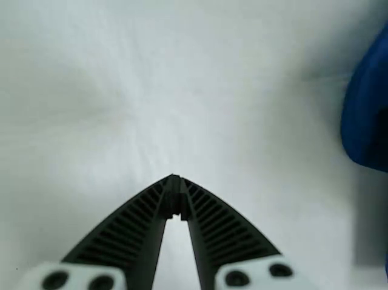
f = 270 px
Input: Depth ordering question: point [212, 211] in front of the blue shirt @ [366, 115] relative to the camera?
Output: yes
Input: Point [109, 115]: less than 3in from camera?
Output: no
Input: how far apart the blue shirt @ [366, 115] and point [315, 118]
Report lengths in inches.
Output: The distance separating the blue shirt @ [366, 115] and point [315, 118] is roughly 1.1in.
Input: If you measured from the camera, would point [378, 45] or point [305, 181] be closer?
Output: Looking at point [378, 45] and point [305, 181], the camera sits closer to point [378, 45].
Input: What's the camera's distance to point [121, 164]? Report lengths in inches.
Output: The camera is separated from point [121, 164] by 7.1in.
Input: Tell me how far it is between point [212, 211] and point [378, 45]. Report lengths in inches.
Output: Point [212, 211] and point [378, 45] are 5.1in apart.
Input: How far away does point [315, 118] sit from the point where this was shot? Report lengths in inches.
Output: The picture puts point [315, 118] at a depth of 6.5in.
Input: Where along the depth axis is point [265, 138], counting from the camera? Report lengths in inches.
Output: The depth of point [265, 138] is 6.7in.
